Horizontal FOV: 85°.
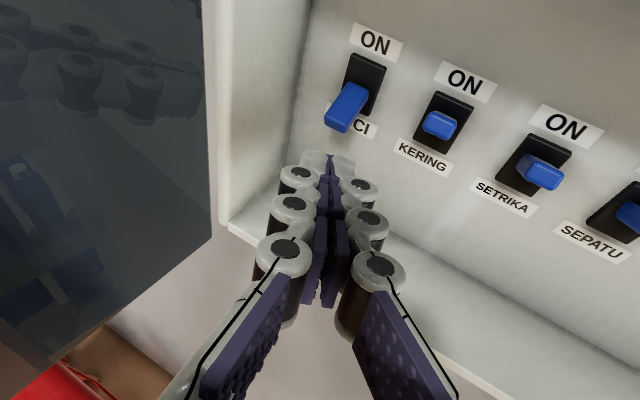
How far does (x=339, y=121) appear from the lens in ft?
0.517

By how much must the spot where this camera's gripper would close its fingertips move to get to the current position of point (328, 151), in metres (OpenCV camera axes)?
(0.003, -0.025, 0.055)

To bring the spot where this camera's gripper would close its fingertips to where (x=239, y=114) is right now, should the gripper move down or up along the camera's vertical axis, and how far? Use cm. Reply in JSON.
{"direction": "up", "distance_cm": 3.5}

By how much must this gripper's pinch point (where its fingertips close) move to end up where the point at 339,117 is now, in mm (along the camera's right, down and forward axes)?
(7, -34, 9)

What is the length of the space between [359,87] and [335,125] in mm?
22

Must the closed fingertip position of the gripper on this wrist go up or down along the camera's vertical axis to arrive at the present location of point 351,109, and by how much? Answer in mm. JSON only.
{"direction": "up", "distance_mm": 38}

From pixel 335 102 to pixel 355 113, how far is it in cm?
1.1

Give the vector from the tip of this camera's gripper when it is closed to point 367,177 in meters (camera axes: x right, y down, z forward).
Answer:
(0.026, -0.010, 0.052)

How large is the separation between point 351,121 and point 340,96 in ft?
0.042

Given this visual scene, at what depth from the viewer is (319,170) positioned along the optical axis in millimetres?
139

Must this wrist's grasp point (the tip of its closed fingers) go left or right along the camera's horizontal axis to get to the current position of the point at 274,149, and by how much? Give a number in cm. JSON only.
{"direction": "left", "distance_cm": 2.9}

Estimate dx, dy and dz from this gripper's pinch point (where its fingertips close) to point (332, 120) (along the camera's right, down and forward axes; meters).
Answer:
(0.004, -0.033, 0.009)

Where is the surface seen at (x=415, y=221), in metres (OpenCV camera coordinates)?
(0.056, 0.013, 0.203)

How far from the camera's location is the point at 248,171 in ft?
0.628

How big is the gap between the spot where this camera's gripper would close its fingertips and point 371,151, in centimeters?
5.3

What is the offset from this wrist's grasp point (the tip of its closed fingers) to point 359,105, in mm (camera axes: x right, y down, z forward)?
(16, -40, 12)

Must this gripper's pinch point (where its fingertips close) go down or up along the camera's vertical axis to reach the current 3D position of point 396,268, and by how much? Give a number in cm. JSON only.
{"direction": "down", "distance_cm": 2.2}

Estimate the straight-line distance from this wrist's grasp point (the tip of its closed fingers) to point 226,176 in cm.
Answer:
5.5

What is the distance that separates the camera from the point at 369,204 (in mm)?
133

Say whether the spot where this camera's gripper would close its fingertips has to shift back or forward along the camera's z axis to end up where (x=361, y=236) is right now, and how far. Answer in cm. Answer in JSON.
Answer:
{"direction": "back", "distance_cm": 4.2}
